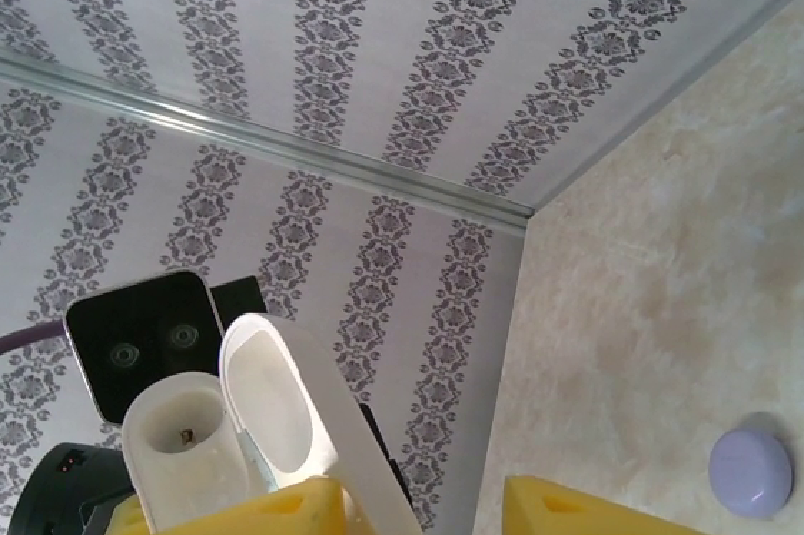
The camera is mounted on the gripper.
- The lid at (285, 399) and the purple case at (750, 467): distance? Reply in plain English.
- The straight-line distance between the lid and the purple case is 302 mm.
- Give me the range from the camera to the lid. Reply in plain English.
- In this image, the depth of the lid is roughly 99 mm.
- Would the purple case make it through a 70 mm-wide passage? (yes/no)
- Yes
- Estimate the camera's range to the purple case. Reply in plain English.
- From the look of it, the purple case is 307 mm from the camera.
